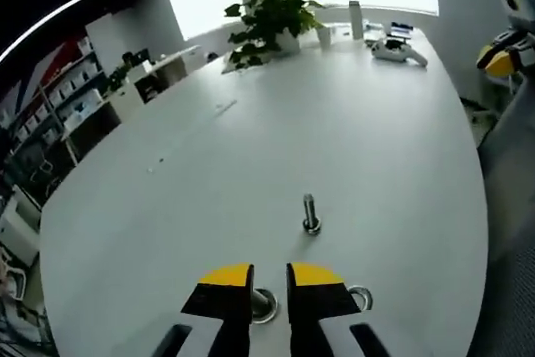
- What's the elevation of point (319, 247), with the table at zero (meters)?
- about 0.000m
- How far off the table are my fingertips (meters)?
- about 0.099m
